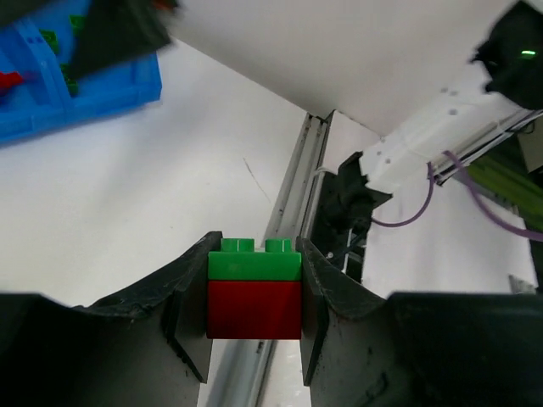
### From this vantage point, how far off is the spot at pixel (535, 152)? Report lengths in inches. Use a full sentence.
The spot at pixel (535, 152) appears at a camera distance of 119.3 inches.

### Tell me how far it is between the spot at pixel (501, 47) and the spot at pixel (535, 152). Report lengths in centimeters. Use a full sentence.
A string stretched from the spot at pixel (501, 47) to the spot at pixel (535, 152) would measure 349.8 centimeters.

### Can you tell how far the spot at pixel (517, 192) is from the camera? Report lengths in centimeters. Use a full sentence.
The z-distance from the camera to the spot at pixel (517, 192) is 275.1 centimeters.

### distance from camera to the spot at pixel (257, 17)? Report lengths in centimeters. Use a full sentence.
The estimated depth of the spot at pixel (257, 17) from the camera is 66.2 centimeters.

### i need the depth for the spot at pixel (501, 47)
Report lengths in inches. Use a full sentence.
In camera coordinates, the spot at pixel (501, 47) has a depth of 13.1 inches.

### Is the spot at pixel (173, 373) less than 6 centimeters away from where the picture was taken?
No

